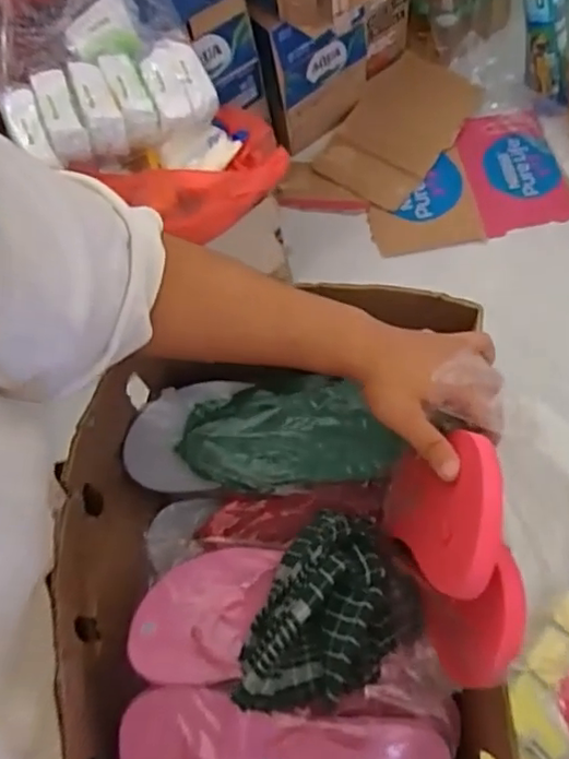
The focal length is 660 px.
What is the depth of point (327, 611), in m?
0.47
